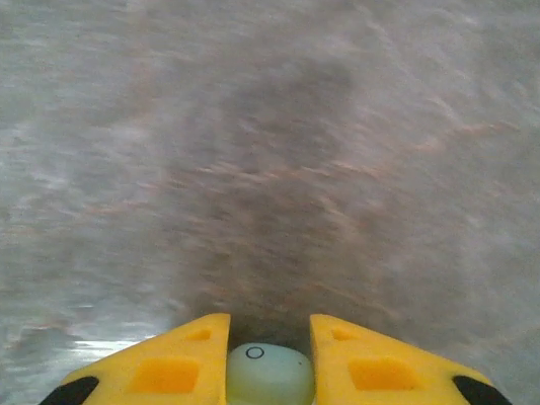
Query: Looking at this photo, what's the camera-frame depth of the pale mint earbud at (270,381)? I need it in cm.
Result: approx. 8.5 centimeters
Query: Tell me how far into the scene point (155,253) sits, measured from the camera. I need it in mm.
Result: approx. 94 millimeters
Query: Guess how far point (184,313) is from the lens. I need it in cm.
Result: approx. 9.7 centimeters
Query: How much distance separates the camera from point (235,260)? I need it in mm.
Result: approx. 94 millimeters
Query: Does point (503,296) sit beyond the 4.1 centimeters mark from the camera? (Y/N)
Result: Y
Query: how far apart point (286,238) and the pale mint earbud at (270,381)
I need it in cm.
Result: approx. 3.1 centimeters
